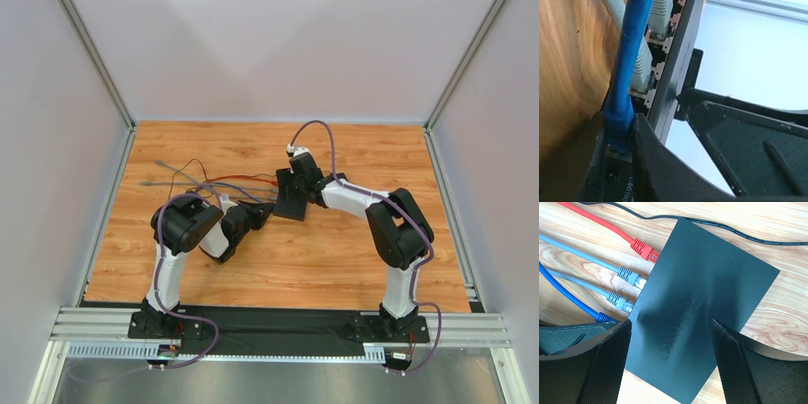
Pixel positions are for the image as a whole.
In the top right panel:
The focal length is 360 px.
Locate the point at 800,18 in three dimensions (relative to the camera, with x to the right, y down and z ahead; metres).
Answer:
(0.264, -0.174, 0.785)

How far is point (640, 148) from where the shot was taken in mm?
108

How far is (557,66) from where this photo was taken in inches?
3.93

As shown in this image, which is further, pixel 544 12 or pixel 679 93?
pixel 679 93

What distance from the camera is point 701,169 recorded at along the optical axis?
73.6 cm

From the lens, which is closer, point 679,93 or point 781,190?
point 781,190

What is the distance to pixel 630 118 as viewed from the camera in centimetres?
12.9

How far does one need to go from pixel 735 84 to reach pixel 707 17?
162 mm

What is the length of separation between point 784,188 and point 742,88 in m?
0.62

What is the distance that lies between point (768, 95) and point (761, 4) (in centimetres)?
19.2

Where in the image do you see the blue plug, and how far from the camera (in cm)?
(620, 125), 12.7 cm

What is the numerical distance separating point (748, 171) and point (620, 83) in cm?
8.0

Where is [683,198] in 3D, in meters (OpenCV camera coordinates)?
(0.002, 0.019, 0.073)

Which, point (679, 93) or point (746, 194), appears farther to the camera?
point (679, 93)

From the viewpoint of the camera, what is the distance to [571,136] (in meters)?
0.13

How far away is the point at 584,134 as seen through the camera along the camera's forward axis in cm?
11.8

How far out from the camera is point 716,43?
795 mm

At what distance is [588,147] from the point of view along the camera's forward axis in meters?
0.10
